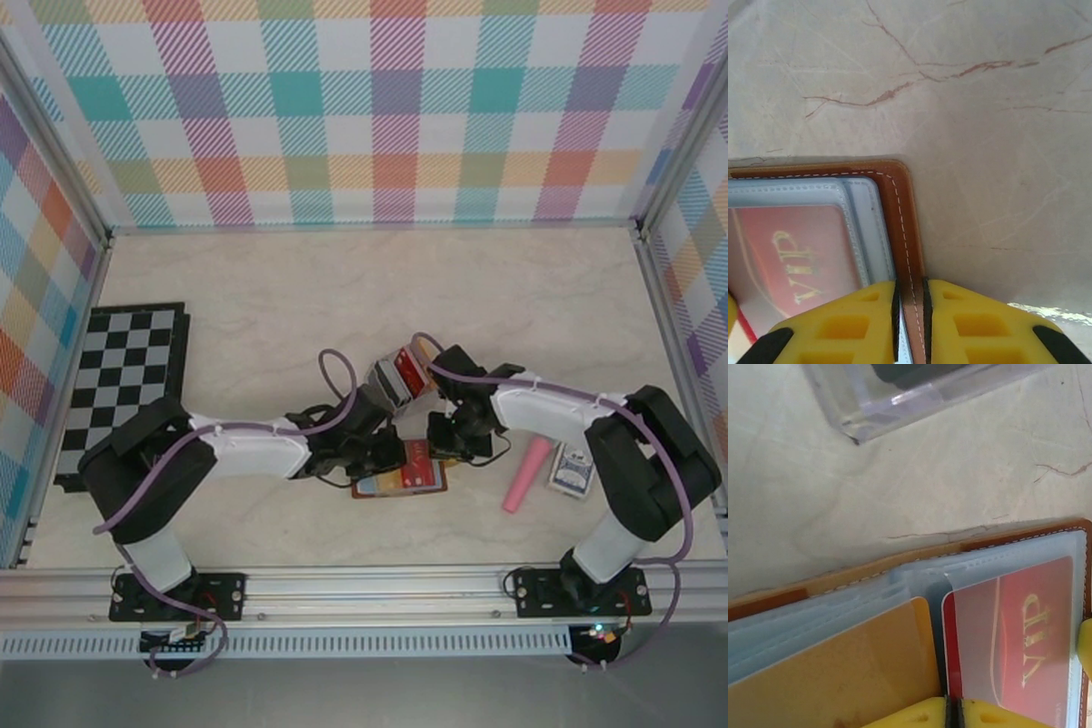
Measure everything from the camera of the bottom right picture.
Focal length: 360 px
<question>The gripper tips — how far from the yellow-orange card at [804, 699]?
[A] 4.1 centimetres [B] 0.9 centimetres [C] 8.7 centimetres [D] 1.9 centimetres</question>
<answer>A</answer>
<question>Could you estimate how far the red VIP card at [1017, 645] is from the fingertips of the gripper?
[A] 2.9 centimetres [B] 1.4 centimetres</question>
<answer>A</answer>
